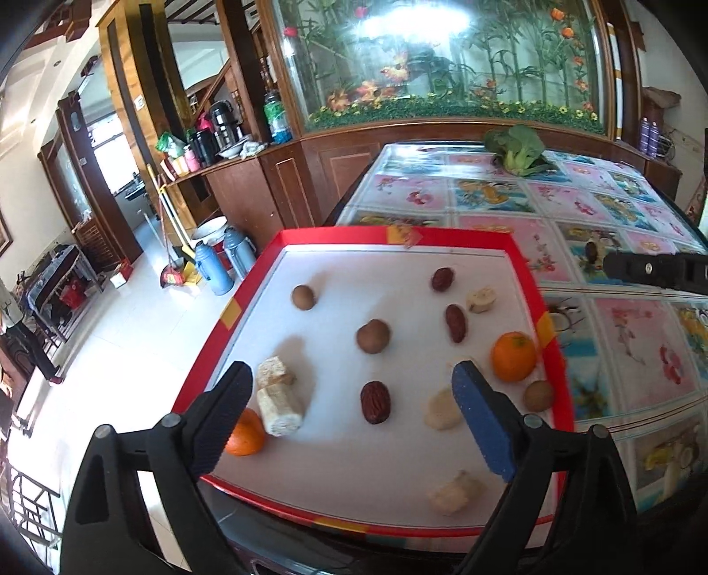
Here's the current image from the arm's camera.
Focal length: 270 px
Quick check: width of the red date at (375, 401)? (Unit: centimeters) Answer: 1.9 centimeters.
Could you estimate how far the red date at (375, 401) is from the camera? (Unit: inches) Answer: 6.1 inches.
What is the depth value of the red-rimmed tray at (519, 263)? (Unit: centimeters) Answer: 22.1 centimeters.
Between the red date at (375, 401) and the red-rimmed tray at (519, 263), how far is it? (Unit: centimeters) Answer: 18.4 centimeters.
